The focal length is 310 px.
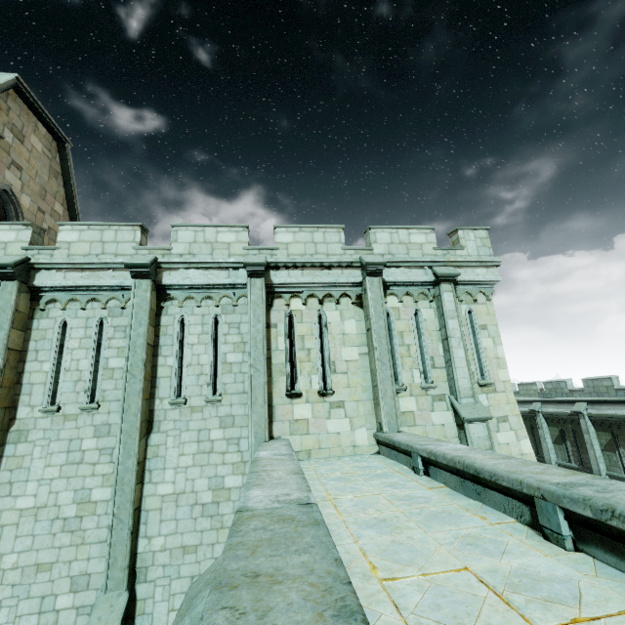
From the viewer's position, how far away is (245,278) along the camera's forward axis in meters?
9.66

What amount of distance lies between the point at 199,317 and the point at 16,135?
35.3ft

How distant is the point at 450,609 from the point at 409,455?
456 centimetres

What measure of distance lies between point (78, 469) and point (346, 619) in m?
9.16

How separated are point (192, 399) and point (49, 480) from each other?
3744 mm

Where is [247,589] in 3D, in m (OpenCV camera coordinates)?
(-0.37, 1.59, 1.79)

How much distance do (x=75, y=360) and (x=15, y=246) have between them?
3.90 metres

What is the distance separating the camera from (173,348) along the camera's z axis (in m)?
9.05

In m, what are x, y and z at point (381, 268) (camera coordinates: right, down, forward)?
(2.13, -1.38, 9.67)

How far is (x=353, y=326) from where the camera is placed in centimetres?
992

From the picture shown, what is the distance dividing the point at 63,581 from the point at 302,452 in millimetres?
6035

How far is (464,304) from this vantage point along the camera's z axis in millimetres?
10617

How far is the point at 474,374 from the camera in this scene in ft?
32.8

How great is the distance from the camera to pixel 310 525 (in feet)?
8.63

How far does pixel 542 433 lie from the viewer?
24109mm

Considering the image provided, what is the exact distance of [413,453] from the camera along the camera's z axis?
650 centimetres

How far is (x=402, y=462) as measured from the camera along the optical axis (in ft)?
23.9

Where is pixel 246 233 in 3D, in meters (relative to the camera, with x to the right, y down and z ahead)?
(-2.13, -2.54, 10.09)

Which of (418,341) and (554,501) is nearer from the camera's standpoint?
(554,501)

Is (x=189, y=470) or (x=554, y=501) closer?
(x=554, y=501)

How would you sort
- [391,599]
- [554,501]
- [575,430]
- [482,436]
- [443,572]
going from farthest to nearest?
[575,430] → [482,436] → [554,501] → [443,572] → [391,599]

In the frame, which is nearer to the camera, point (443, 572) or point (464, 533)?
point (443, 572)

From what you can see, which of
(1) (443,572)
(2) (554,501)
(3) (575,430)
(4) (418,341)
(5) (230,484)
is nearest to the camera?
(1) (443,572)
